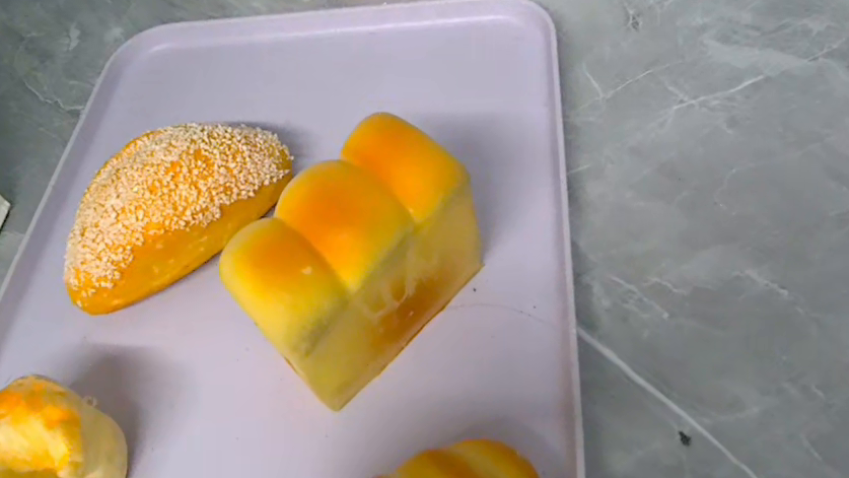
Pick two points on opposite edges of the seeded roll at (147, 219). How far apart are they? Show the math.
Actual size ≈ 10.7 cm
Edges: (67, 287), (256, 128)
Size in the image = √((256 - 67)² + (287 - 128)²) = 247 px
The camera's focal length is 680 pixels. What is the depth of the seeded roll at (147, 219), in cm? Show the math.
Depth = focal length · actual size / size in the image = 680 · 10.7 / 247 = 29.5 cm
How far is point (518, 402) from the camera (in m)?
0.268
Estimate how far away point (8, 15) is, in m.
0.488
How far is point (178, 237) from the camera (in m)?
0.299
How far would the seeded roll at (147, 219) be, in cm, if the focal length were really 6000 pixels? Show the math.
Depth = focal length · actual size / size in the image = 6000 · 10.7 / 247 = 259.9 cm
